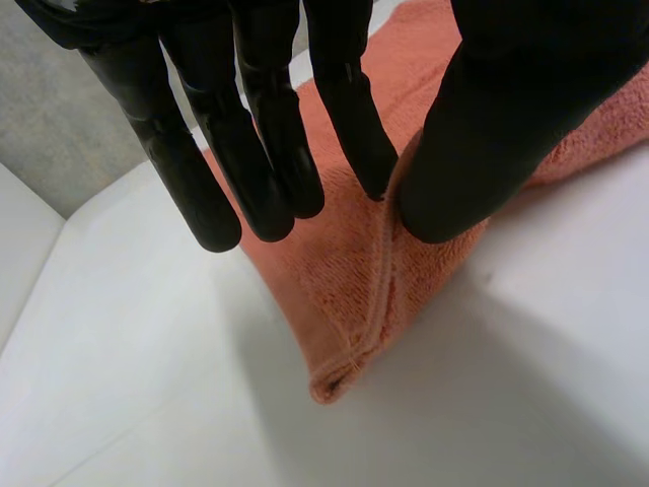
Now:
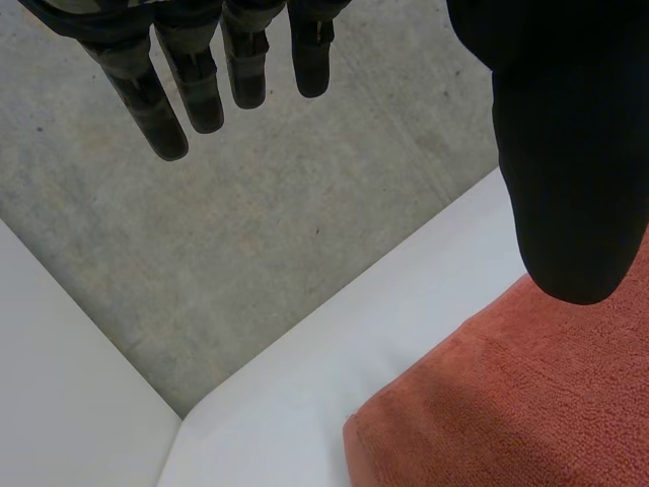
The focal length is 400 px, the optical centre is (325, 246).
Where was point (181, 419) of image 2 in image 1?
[64, 219]
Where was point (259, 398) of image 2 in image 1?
[148, 186]
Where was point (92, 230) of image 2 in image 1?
out of view
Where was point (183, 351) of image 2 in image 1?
[59, 150]
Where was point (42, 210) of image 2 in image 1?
out of view
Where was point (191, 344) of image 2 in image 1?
[68, 143]
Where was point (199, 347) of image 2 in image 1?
[78, 147]
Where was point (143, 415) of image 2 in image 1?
[19, 207]
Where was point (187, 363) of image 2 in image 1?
[65, 164]
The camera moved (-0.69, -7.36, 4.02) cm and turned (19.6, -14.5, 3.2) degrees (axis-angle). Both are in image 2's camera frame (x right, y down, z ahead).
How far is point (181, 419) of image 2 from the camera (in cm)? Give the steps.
Match in image 1: (64, 219)
Lens distortion: small
Without the rotation = (64, 219) rotated by (-19.6, 14.5, -3.2) degrees = (186, 365)
Shift in y = 365 − 419 = -54 px
Pixels from centre = 365 − 246 = 119 px
Depth = (focal length × move down − pixels from centre × move ahead) / shift = (400 × (-7.36) − 119 × 4.02) / (-54) = (-2944 − 478.38) / (-54) = -3422.38 / (-54) = 63.4 cm
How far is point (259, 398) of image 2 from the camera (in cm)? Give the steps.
Match in image 1: (148, 186)
Lens distortion: small
Without the rotation = (148, 186) rotated by (-19.6, 14.5, -3.2) degrees = (259, 331)
Shift in y = 331 − 398 = -67 px
Pixels from centre = 331 − 246 = 85 px
Depth = (focal length × move down − pixels from centre × move ahead) / shift = (400 × (-7.36) − 85 × 4.02) / (-67) = (-2944 − 341.7) / (-67) = -3285.7 / (-67) = 49.0 cm
